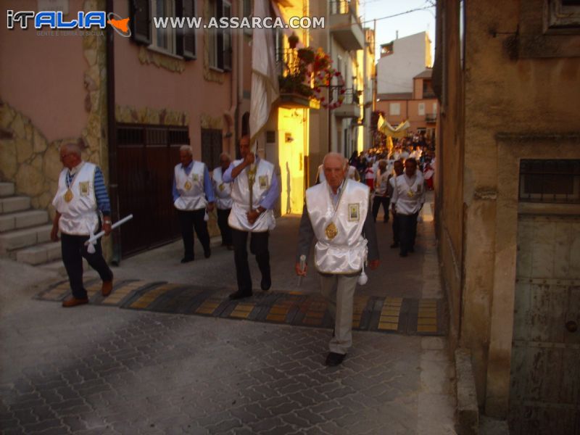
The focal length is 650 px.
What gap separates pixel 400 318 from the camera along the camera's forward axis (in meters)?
6.67

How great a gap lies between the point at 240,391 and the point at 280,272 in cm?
436

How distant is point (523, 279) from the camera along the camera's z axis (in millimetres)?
5348

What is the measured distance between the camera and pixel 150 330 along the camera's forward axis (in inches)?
254

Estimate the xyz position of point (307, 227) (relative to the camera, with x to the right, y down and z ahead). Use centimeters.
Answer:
(16, 9, 586)

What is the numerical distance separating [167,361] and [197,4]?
9.00 m

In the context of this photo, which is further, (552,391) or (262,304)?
(262,304)

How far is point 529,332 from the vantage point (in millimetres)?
5434

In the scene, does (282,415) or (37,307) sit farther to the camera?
(37,307)

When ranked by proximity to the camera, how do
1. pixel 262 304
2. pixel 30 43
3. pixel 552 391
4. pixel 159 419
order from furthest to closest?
pixel 30 43, pixel 262 304, pixel 552 391, pixel 159 419

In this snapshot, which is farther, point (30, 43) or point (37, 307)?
point (30, 43)

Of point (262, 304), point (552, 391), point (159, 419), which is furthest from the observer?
point (262, 304)

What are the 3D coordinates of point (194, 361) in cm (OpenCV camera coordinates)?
(-83, 125, 566)

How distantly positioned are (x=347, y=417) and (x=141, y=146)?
23.3 ft

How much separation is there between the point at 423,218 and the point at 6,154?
11123mm

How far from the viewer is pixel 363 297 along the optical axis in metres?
7.49

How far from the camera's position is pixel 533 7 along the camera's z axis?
4812 millimetres

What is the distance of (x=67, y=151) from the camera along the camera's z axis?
6961 mm

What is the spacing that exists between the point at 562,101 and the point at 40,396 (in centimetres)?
450

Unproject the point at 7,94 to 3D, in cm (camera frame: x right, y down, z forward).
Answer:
(-420, -183, 973)

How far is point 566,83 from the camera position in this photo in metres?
4.84

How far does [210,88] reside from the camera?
1367 centimetres

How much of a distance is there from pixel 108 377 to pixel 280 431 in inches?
65.6
